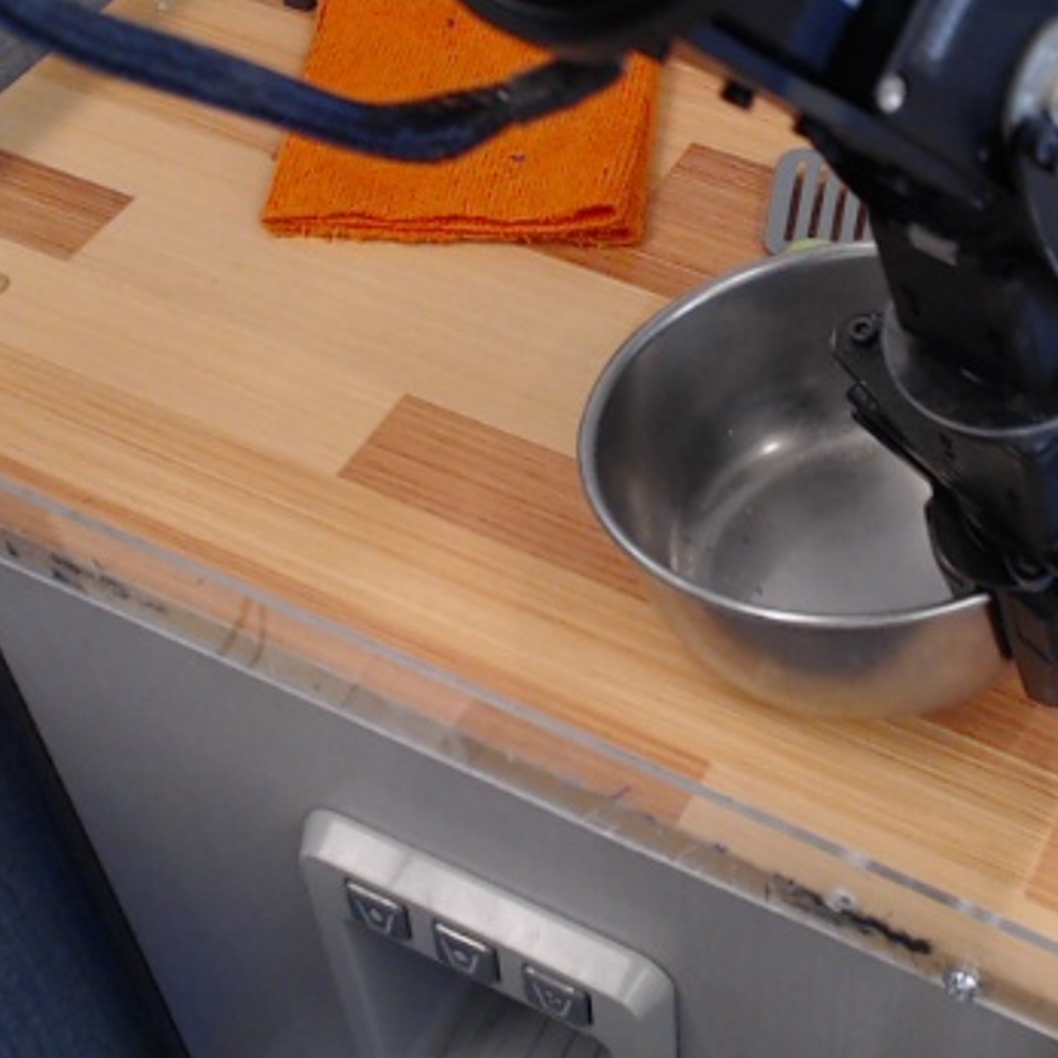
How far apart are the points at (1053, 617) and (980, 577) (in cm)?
2.7
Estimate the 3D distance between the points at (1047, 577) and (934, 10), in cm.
14.8
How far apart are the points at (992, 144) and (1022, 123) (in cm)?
0.5
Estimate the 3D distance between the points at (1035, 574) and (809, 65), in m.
0.15
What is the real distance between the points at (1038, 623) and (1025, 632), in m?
0.01
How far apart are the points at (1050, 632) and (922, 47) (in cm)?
14.9
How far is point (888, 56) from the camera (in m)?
0.21
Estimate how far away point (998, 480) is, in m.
0.30
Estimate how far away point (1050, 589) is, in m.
0.33
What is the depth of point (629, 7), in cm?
17.0
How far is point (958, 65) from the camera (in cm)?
21.5
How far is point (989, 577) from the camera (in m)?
0.35
